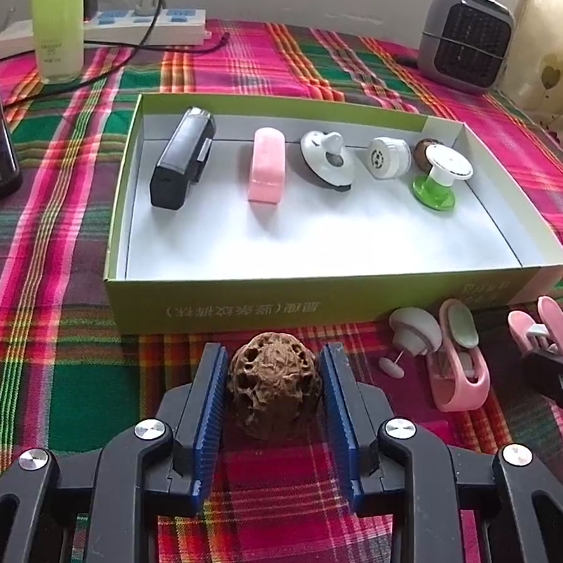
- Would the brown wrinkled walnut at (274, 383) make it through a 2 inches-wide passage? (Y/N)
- Y.
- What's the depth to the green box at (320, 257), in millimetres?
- Around 197 millimetres.
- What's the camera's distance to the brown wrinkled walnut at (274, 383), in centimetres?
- Around 10.1 centimetres.
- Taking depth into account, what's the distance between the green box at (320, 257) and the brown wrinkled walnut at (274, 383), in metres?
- Around 0.105 metres.
